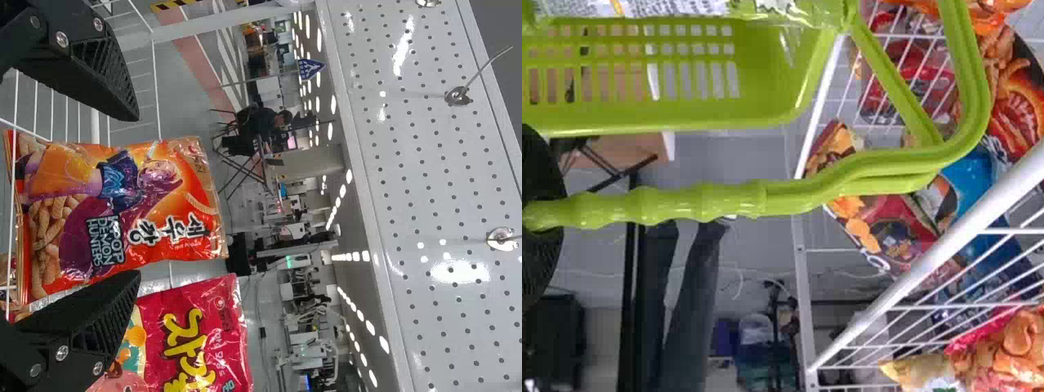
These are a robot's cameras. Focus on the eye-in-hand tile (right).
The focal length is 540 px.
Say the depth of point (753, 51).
40.8 cm

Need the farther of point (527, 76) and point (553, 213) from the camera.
point (527, 76)

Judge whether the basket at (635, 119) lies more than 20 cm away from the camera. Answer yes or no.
yes

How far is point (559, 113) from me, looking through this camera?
35.8 cm

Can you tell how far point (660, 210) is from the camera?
18.1 cm

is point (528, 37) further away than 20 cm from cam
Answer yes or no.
yes

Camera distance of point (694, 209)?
18.3 cm

